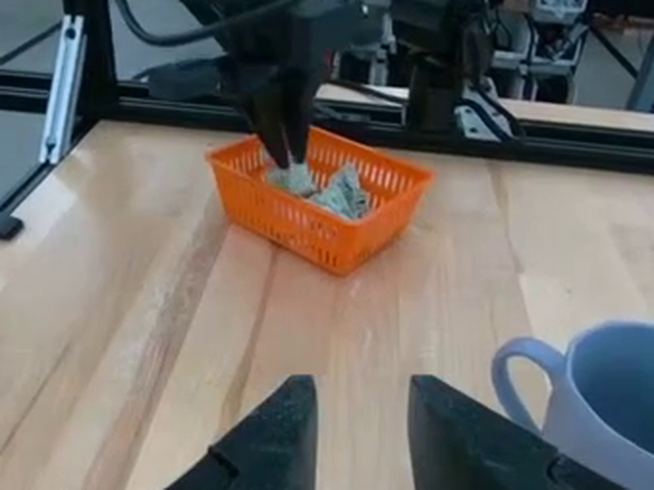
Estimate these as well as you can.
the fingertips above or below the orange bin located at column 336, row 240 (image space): below
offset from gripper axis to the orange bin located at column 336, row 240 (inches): 0.6 to the right, then 2.6 down
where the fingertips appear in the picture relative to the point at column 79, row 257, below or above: below
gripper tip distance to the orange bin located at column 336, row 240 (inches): 13.7
